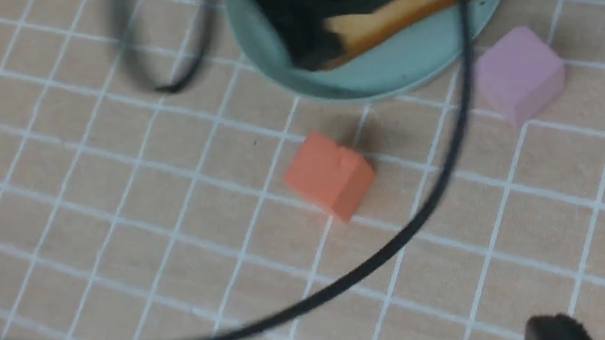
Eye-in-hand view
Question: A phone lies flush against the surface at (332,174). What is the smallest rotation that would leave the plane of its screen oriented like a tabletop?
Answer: 4°

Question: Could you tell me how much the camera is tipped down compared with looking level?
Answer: 61°

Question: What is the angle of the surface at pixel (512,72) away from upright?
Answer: 89°

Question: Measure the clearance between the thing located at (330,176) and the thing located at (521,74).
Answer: 7 centimeters

